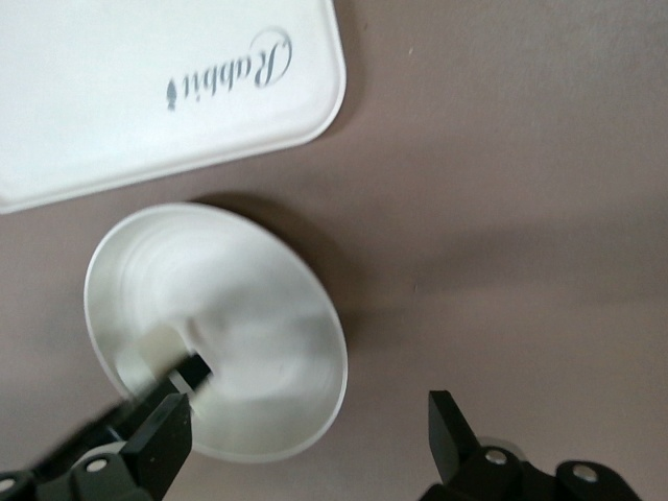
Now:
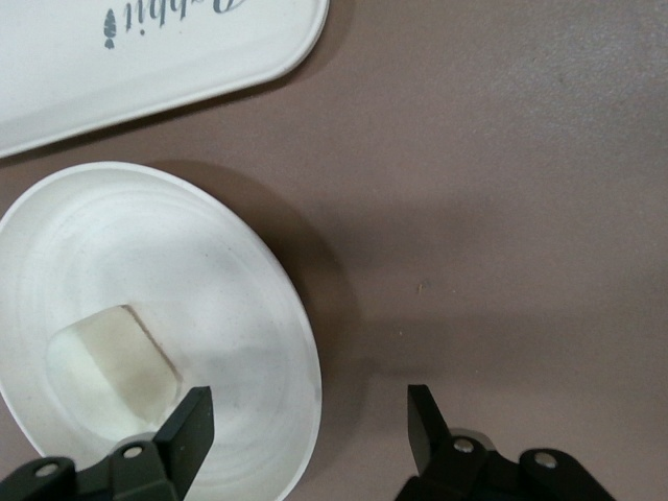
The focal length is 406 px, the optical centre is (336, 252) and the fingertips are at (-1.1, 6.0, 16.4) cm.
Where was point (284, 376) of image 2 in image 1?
[312, 362]
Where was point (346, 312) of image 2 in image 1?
[361, 308]
